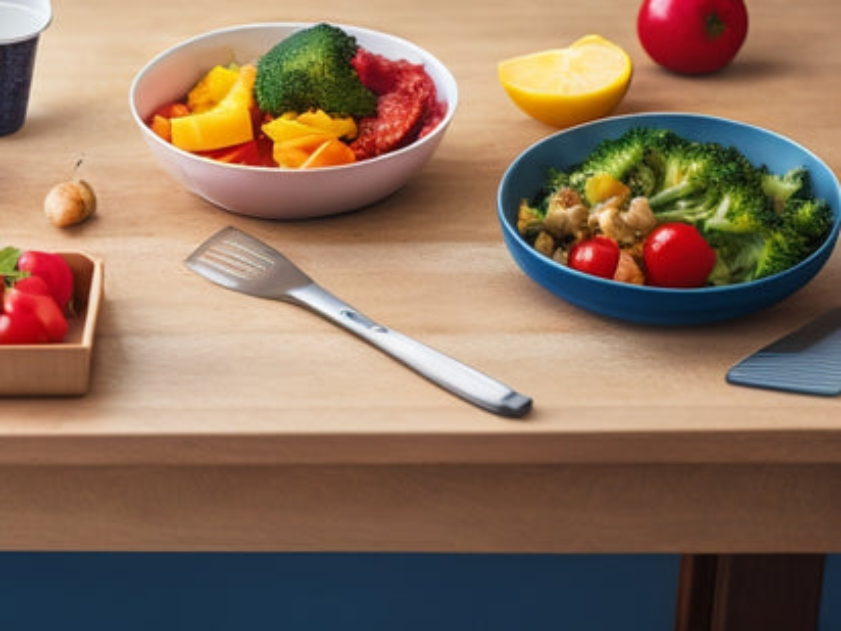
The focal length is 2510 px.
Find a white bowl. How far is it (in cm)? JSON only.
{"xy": [278, 182], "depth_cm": 133.5}
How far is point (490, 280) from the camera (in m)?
1.315
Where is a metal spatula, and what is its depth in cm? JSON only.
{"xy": [299, 288], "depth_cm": 129.7}
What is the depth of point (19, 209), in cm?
138.3
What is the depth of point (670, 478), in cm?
122.8
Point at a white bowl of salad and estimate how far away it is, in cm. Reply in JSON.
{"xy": [294, 117], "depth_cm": 137.1}
